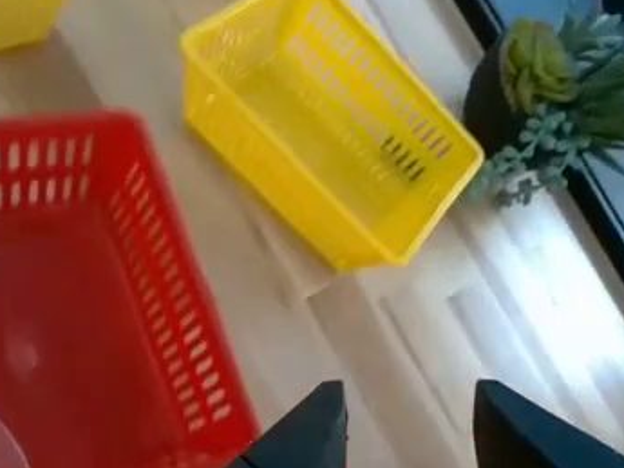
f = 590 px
Query: relative to the camera, is the potted plant near (557, 105) farther or closer than the red basket near (51, 383)?
Result: farther
Query: In the photo, does the yellow basket near (312, 111) lie right or left of the potted plant near (557, 105)?
Result: left
Query: Toward which side of the image, left or right, must the red basket near (51, 383) move to be horizontally centred?
Result: right
Query: Going by the picture alone, is the red basket near (51, 383) up or down from the potted plant near (557, 105)? One word.
Result: down
Query: Does the yellow basket near (312, 111) lie farther from the camera than the red basket near (51, 383), or closer to it?
Result: farther
Query: Ignoring horizontal offset, is the red basket near (51, 383) down or up from the yellow basket near (312, 111) in the frame?
Result: down
